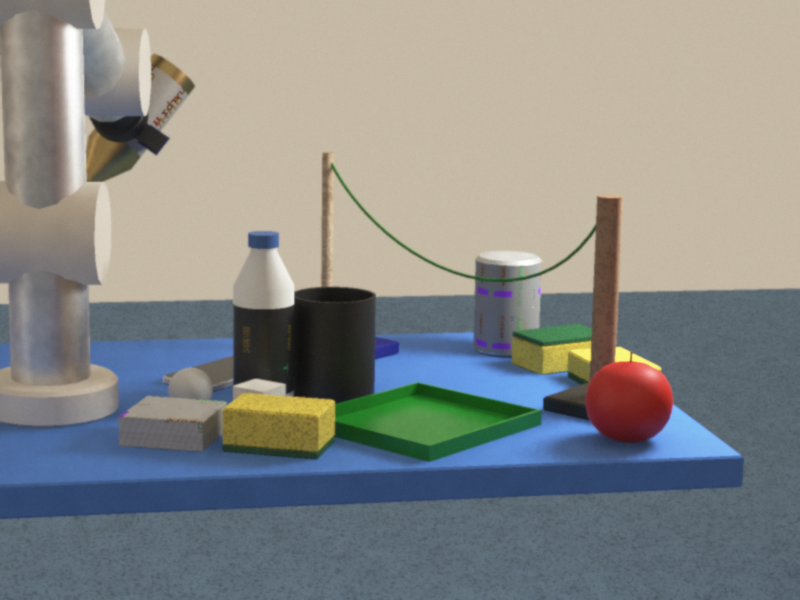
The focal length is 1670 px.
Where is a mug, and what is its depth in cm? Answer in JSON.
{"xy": [334, 343], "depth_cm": 163.5}
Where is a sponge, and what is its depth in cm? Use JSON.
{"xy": [279, 426], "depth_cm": 147.3}
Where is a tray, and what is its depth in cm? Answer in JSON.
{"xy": [429, 420], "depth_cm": 159.4}
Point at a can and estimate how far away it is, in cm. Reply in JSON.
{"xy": [505, 300], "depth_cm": 185.0}
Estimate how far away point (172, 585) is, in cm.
335.3
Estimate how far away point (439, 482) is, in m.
1.457
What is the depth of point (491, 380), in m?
1.764
